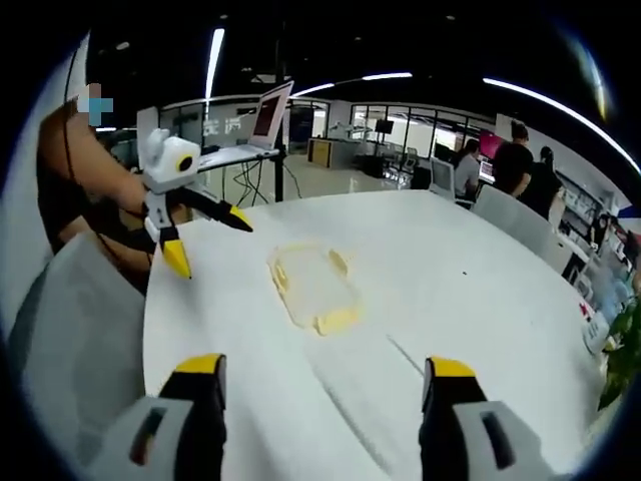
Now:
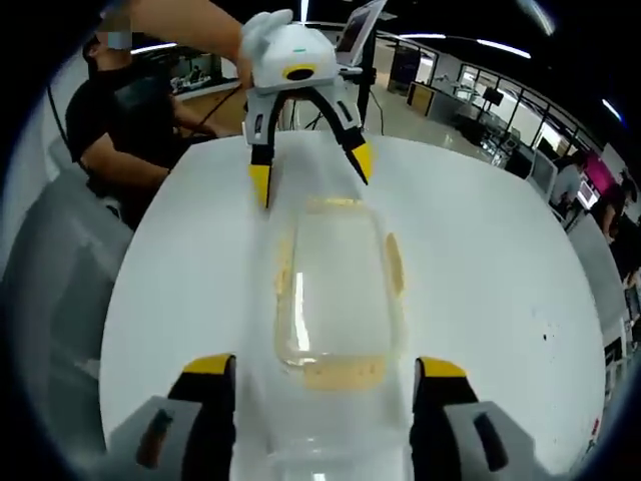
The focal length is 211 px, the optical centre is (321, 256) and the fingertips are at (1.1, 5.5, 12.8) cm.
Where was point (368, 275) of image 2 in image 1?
[325, 273]
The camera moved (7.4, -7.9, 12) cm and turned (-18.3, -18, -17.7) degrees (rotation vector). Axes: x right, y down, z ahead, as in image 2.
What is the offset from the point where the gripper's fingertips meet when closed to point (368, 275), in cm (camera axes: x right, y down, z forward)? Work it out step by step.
Same point in image 1: (325, 273)
Lens distortion: small
Corrected for the turn = (325, 273) rotated by (18.3, 18, 17.7) degrees = (400, 216)
Disparity in y = 216 - 275 = -59 px
Pixels from centre = 216 - 256 = -40 px
Depth = (focal length * move down - pixels from centre * move ahead) / disparity = (211 * (-7.9) - (-40) * 12) / (-59) = (-1666.9 - (-480)) / (-59) = -1186.9 / (-59) = 20.1 cm
Right of the camera = (x - centre x) * depth / focal length = (368 - 321) * 20.1 / 211 = 4.5 cm
Down from the camera = (y - centre y) * depth / focal length = (275 - 256) * 20.1 / 211 = 1.8 cm
Offset = (right, down, depth) - fingertips = (4.5, 1.8, 20.1) - (1.1, 5.5, 12.8) = (3.4, -3.7, 7.3) cm
Is that point where the fingertips would close? no
